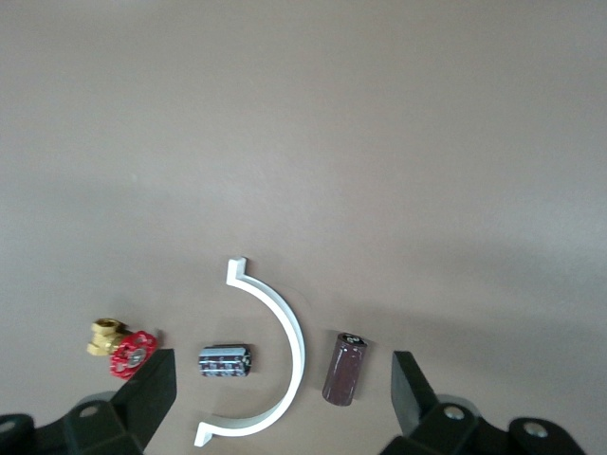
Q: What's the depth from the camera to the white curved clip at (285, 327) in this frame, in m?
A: Close to 0.350 m.
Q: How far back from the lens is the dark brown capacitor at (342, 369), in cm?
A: Maybe 34.4 cm.
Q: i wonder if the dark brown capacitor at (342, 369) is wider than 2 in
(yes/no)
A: No
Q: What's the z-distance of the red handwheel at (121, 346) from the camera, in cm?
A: It's roughly 36.5 cm from the lens.
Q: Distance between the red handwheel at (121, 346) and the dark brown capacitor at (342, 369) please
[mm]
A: ~220 mm
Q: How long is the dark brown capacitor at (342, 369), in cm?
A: Maybe 6.7 cm.
